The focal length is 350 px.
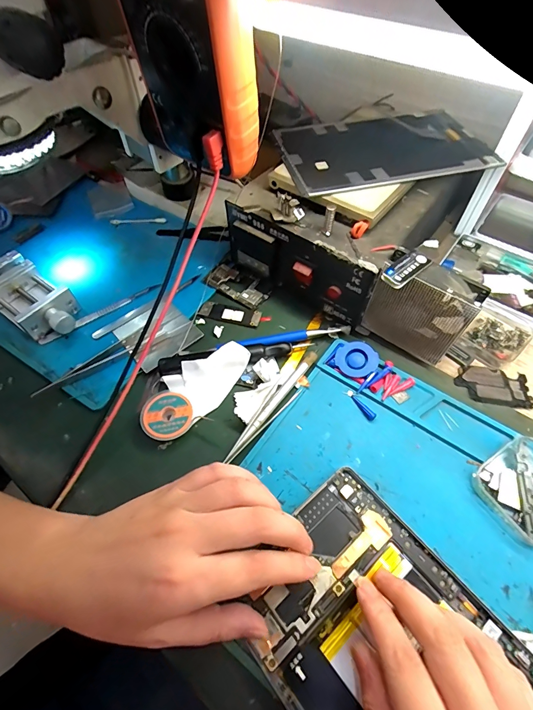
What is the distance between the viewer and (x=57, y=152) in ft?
1.800

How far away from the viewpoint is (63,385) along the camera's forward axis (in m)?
0.322

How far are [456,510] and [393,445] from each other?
6.2cm

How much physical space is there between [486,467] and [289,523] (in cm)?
16.5

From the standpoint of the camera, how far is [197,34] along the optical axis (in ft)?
0.654

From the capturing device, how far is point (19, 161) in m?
0.285

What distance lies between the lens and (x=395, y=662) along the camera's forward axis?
17.0 centimetres

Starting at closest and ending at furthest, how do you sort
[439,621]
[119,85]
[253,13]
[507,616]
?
[439,621]
[253,13]
[507,616]
[119,85]

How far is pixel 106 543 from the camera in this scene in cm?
20.5

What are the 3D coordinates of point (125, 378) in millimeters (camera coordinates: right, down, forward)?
(-117, 19, 290)

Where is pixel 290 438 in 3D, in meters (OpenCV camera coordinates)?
(0.020, 0.070, 0.295)

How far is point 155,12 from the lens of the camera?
20.6 cm

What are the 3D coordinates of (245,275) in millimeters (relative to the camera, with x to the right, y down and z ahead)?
(-24, -91, 400)

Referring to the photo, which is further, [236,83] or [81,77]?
[81,77]

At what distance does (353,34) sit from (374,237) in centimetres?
14.7

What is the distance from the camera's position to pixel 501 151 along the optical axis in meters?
0.345

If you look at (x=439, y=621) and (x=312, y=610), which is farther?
(x=312, y=610)

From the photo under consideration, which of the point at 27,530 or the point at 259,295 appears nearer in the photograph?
the point at 27,530

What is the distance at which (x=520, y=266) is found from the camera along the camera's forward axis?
39.7 cm

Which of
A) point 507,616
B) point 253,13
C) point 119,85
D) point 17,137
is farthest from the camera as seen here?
point 119,85

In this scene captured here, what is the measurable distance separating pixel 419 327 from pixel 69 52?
1.237 feet

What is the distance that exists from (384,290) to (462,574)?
21.9cm

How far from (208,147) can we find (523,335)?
0.327m
